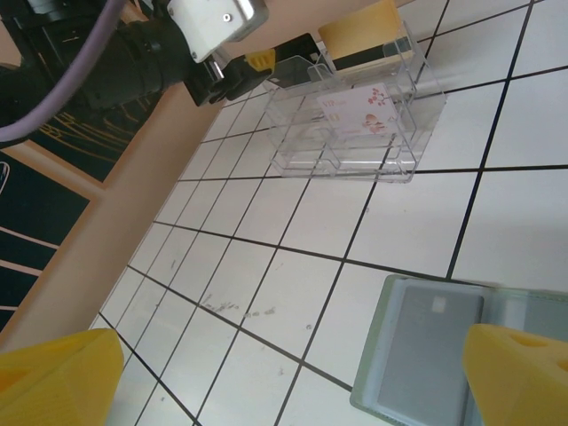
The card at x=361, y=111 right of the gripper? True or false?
True

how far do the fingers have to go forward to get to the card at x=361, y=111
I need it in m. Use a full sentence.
The fingertips would draw level with the card at x=361, y=111 after a forward move of 0.288 meters.

